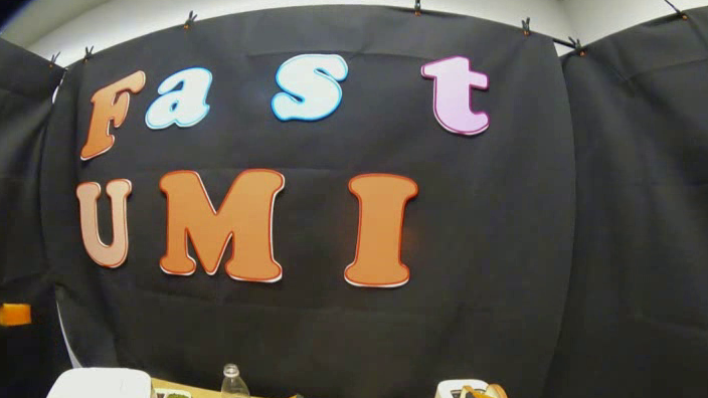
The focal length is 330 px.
[INFO] depth to the spot at pixel (399, 85): 80.5 cm
[INFO] closer to camera (the plastic bottle at pixel (233, 393) vs the spot at pixel (246, 68)): The plastic bottle at pixel (233, 393)
[INFO] the spot at pixel (202, 261) to the plastic bottle at pixel (233, 393) dist: 39.2 cm
[INFO] the spot at pixel (202, 261) z distance from camera: 76.4 cm
